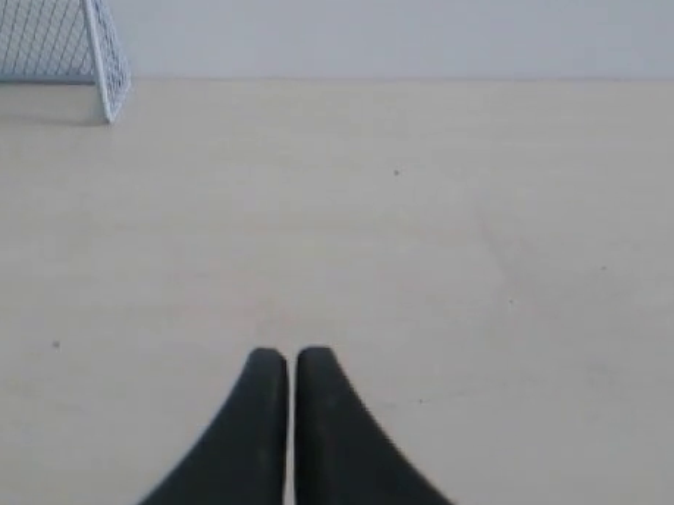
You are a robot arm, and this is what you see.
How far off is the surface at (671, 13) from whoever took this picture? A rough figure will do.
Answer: About 63 cm
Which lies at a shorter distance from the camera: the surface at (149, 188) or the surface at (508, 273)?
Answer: The surface at (508, 273)
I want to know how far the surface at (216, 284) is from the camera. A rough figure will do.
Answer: About 42 cm
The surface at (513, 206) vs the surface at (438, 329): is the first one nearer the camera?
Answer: Nope
